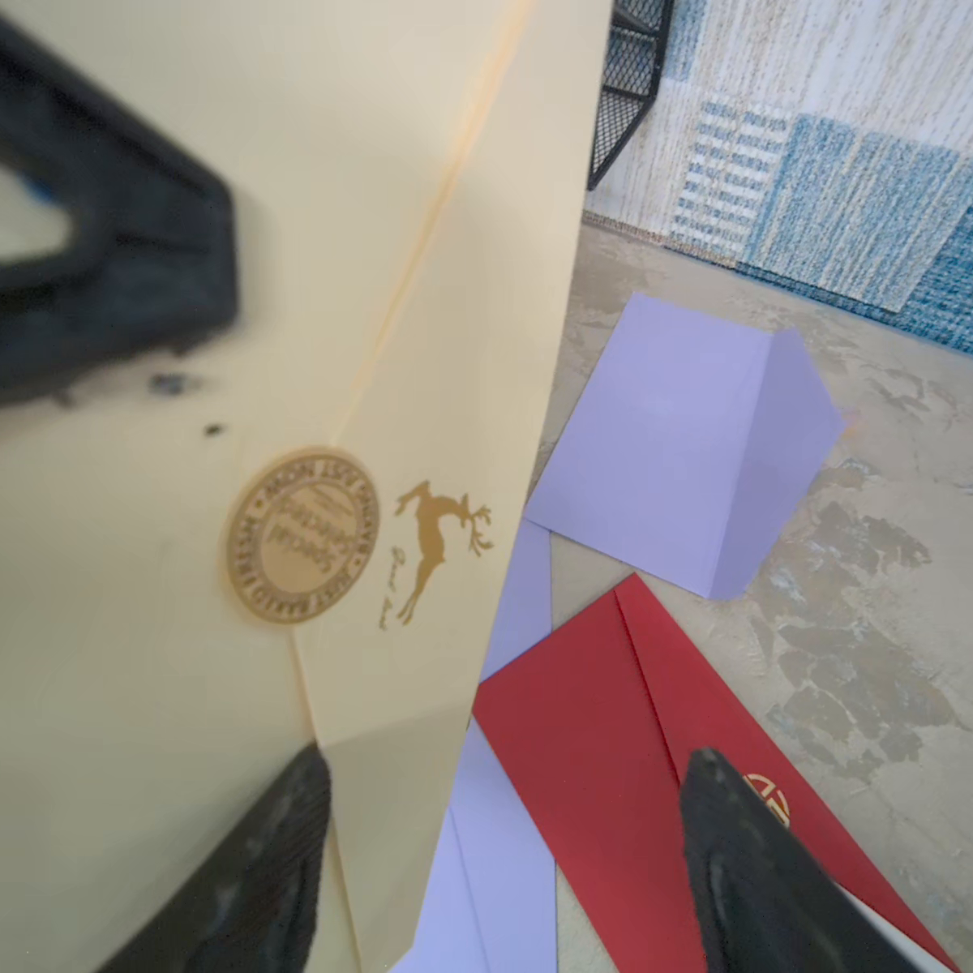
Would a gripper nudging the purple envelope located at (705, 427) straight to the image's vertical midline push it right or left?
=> Left.
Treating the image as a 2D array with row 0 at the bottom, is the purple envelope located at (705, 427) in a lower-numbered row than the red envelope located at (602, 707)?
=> No.
